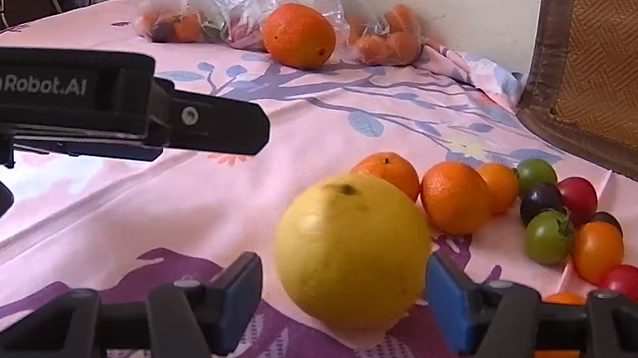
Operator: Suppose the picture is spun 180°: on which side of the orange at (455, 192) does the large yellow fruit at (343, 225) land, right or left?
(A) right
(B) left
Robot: (A)
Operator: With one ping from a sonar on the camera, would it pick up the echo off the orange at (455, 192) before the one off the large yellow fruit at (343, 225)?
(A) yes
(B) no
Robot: (B)
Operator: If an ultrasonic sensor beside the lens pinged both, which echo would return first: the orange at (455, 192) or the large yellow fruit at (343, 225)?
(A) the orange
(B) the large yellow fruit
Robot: (B)
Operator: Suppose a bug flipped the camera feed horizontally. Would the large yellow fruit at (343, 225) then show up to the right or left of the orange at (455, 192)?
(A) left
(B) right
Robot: (B)
